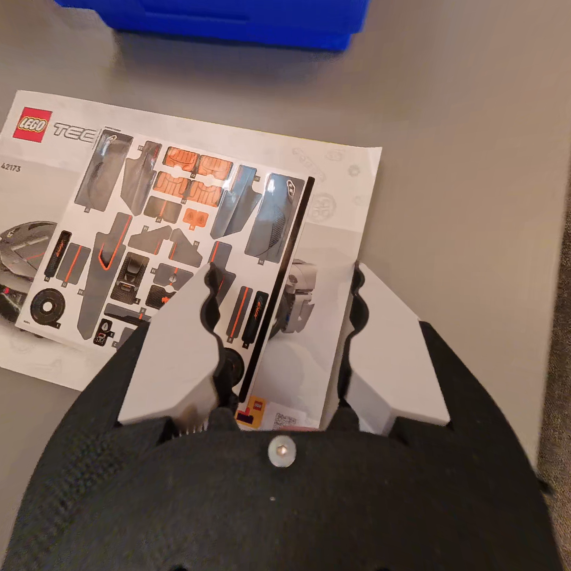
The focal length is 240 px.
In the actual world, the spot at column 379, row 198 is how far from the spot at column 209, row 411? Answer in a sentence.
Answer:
The straight-line distance between the spot at column 379, row 198 and the spot at column 209, row 411 is 15.1 cm.
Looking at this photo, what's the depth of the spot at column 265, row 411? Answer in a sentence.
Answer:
The z-distance from the camera to the spot at column 265, row 411 is 14.2 cm.
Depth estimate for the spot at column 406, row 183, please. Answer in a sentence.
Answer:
The distance from the camera to the spot at column 406, row 183 comes out to 15.5 cm.
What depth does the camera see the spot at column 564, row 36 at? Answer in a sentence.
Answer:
The z-distance from the camera to the spot at column 564, row 36 is 15.7 cm.
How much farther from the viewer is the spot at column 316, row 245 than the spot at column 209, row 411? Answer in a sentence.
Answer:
From the camera, the spot at column 316, row 245 is more distant than the spot at column 209, row 411 by 8.4 cm.
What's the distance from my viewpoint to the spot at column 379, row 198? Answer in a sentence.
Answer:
The camera sees the spot at column 379, row 198 at a depth of 15.5 cm.
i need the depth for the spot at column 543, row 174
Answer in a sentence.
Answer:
From the viewpoint of this photo, the spot at column 543, row 174 is 14.8 cm away.
